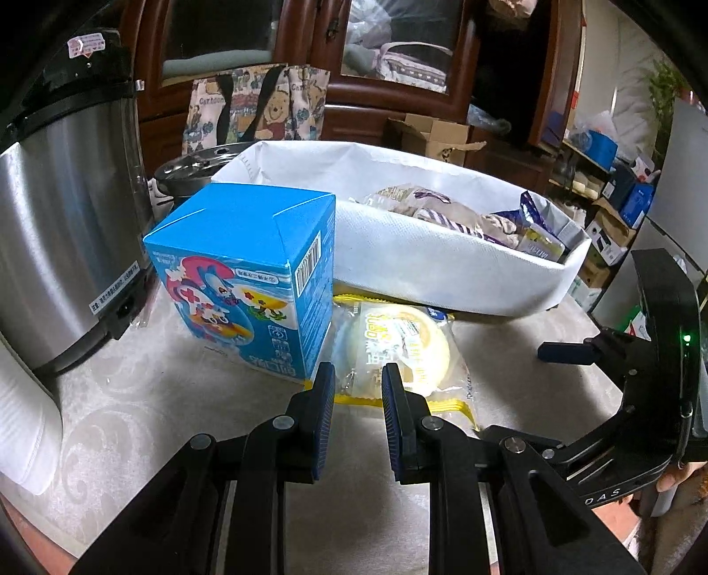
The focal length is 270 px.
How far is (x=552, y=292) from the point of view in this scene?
16.7cm

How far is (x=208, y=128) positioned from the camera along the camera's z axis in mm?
337

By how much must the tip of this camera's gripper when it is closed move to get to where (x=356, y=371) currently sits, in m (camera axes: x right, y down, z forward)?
(-0.001, 0.002, 0.011)

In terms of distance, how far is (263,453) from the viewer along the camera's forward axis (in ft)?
0.21

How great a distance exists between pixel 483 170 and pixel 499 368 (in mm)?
621

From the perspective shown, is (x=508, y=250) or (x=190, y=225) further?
(x=508, y=250)

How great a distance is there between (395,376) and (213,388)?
0.12m

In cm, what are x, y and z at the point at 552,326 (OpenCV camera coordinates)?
(20.4, 2.6, 23.5)

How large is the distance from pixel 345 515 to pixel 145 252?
23.8 cm

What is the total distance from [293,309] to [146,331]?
0.16 m

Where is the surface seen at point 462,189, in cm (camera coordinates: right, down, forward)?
(11.4, -12.2, 26.6)

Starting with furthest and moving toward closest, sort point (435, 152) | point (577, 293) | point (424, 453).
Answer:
1. point (577, 293)
2. point (435, 152)
3. point (424, 453)

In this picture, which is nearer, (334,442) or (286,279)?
(286,279)

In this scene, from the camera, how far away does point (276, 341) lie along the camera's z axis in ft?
0.42

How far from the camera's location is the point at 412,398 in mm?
93

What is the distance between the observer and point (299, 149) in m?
0.23

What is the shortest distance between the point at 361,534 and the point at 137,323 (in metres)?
0.22

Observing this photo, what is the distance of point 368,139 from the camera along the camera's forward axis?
53.3 cm

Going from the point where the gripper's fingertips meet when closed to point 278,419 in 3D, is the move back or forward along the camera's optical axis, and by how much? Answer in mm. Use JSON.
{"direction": "back", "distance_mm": 52}

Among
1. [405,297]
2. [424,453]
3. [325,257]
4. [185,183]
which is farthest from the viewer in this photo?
[185,183]

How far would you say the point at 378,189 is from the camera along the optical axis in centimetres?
26.7

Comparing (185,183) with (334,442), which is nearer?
(334,442)

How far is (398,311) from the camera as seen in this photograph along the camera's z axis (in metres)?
0.17

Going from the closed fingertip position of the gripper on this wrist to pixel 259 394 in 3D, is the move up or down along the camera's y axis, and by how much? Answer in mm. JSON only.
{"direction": "down", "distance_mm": 22}

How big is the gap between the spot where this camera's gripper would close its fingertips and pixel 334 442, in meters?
0.05

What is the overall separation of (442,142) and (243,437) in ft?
1.70

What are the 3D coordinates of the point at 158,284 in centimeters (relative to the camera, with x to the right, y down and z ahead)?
(-19.2, -1.6, 21.0)
